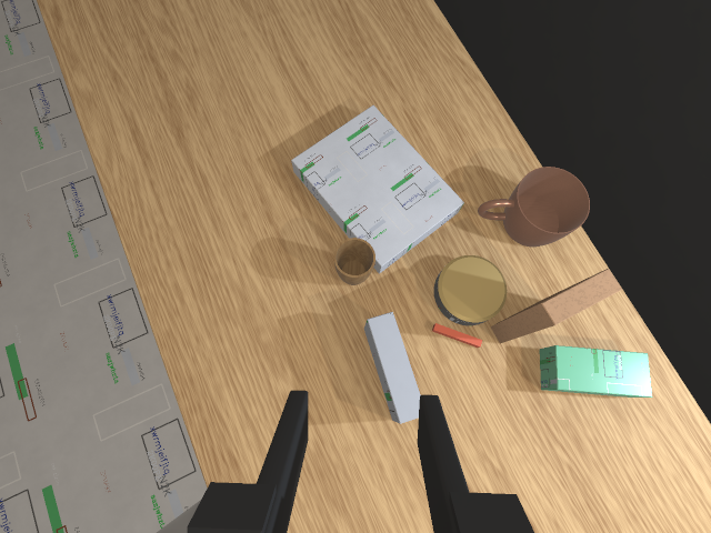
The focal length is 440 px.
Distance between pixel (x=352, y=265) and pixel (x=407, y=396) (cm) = 18
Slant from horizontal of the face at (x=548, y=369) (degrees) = 90
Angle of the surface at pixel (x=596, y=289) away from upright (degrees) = 90
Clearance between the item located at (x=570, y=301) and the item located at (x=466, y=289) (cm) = 1
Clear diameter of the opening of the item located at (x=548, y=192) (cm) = 9
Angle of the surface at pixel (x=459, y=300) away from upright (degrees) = 90
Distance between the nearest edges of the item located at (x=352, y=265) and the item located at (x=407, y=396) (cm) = 5
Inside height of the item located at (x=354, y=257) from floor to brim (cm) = 6
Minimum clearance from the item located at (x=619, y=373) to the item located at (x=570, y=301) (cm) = 3
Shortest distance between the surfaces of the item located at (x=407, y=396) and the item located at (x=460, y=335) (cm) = 5
